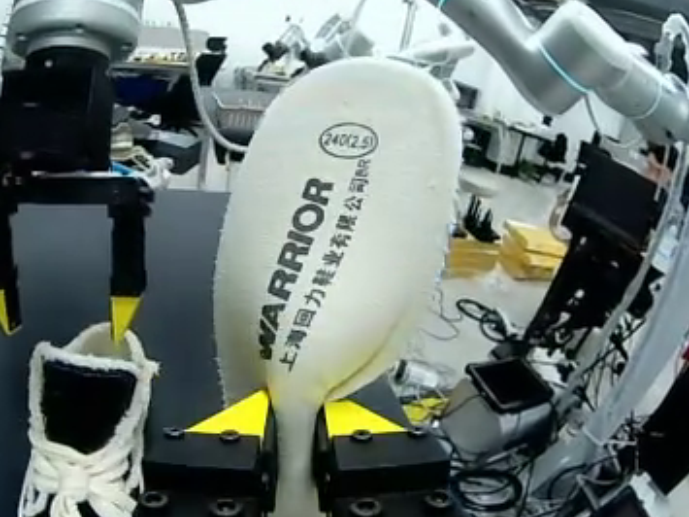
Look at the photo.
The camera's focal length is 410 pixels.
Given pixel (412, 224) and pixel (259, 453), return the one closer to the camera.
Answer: Pixel (259, 453).
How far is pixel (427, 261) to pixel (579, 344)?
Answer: About 226.0 cm.
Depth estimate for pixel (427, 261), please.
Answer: About 10.9 cm.
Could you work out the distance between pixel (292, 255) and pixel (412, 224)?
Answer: About 3.4 cm.
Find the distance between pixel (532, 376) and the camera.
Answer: About 115.9 cm.
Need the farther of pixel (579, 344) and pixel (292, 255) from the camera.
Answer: Pixel (579, 344).
